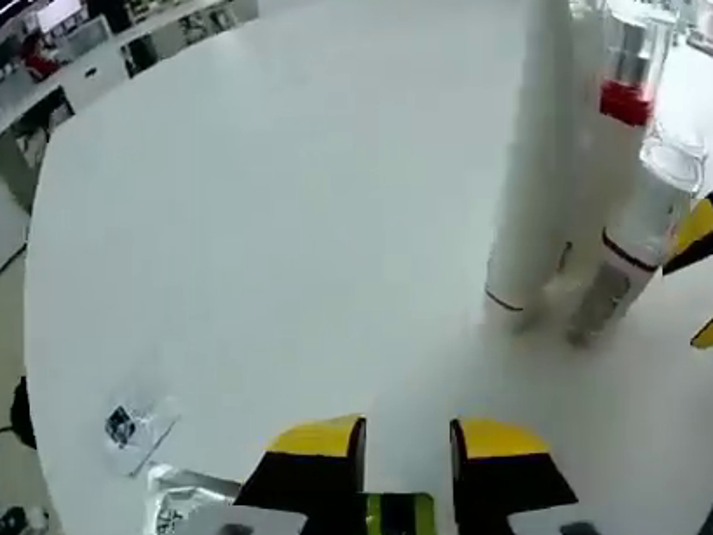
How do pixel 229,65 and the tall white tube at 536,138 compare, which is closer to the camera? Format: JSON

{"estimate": "tall white tube at 536,138"}

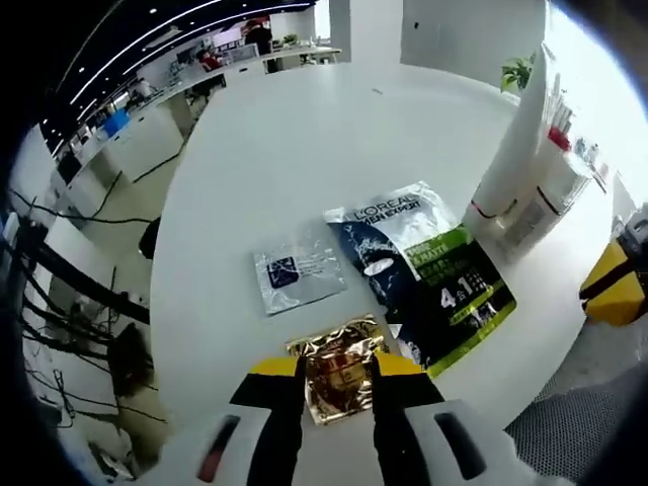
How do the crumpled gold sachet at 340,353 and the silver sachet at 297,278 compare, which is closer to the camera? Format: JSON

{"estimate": "crumpled gold sachet"}

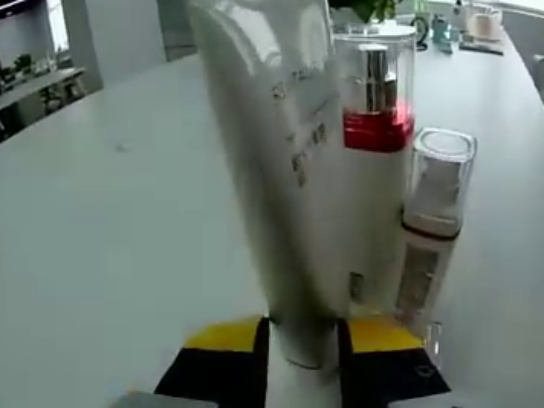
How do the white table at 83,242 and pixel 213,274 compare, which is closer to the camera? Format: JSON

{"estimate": "pixel 213,274"}

